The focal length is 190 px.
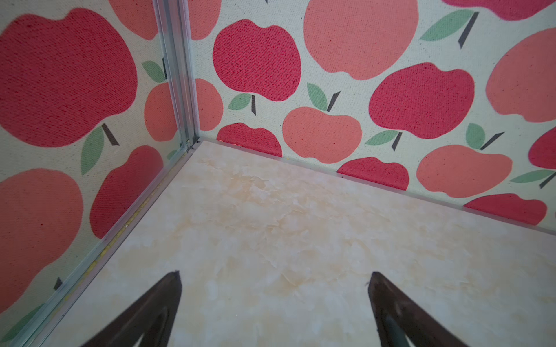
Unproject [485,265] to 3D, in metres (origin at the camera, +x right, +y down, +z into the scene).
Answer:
(0.409, 0.173, 0.375)

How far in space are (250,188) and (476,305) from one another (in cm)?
43.0

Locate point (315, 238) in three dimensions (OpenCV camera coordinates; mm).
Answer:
(77, 119, 359)

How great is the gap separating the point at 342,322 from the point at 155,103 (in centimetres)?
48.2

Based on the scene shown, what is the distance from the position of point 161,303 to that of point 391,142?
504 millimetres

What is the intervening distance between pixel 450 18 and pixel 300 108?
0.910 ft

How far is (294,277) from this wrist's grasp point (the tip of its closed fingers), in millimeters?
240

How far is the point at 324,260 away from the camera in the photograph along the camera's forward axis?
33.2 cm

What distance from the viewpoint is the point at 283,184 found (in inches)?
17.32

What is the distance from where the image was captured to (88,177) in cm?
28.9

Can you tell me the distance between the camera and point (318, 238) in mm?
360

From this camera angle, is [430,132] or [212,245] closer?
[212,245]

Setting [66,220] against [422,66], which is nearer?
[66,220]

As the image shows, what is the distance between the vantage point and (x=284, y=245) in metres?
0.340

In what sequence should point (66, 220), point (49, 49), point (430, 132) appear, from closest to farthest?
point (49, 49) < point (66, 220) < point (430, 132)

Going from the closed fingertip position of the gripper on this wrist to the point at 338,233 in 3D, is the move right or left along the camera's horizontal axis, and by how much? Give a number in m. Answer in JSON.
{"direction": "right", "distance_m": 0.126}

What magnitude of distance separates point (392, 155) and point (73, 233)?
2.037ft

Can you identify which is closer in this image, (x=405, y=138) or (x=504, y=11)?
(x=504, y=11)

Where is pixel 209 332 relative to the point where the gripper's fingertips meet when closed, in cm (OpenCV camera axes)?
(-8.0, 14.2, 15.1)

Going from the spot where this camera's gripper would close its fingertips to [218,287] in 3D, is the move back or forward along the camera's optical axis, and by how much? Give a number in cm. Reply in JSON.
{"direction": "forward", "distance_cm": 18.6}

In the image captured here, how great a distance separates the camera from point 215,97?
46.8cm

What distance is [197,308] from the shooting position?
260 millimetres

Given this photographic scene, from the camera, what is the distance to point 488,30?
314 mm

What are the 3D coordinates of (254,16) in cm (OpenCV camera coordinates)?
(-3.6, -26.3, 35.7)

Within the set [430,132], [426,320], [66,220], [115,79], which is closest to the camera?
[426,320]

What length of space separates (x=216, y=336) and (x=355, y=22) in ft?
1.617

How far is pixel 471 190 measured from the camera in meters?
0.485
